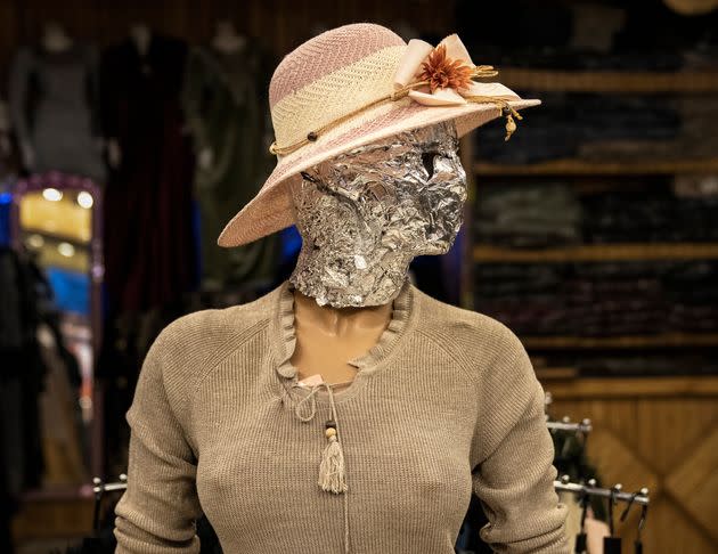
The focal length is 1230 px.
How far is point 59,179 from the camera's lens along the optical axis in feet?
17.1

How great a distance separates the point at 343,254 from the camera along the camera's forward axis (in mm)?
1781

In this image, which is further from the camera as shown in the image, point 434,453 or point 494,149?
point 494,149

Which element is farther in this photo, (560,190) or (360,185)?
(560,190)

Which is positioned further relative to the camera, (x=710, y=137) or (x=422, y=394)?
(x=710, y=137)

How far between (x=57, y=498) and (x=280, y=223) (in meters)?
3.78

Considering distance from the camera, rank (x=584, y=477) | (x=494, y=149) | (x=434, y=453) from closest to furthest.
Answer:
(x=434, y=453)
(x=584, y=477)
(x=494, y=149)

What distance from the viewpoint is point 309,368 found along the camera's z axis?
5.94ft

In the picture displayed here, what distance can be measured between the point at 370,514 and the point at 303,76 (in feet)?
2.11

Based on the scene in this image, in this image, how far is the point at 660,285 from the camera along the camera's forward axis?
191 inches

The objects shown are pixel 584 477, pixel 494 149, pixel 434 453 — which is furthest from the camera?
pixel 494 149

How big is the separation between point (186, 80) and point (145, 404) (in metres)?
3.44

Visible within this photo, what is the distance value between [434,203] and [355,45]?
264 millimetres

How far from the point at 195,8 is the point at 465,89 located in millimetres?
3771

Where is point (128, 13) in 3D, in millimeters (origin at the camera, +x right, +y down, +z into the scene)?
(-998, -1141, 5305)

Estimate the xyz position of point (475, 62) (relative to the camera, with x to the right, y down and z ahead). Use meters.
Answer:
(0.44, -0.81, 4.64)

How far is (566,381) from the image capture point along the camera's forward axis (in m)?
4.75

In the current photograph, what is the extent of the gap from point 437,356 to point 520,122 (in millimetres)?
2957

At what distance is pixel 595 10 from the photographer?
16.1ft

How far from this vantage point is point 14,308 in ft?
16.1

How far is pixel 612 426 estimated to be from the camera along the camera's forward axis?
4758 millimetres

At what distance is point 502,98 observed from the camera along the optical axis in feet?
5.79

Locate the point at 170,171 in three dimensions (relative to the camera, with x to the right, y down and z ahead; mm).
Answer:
(-789, -441, 5133)
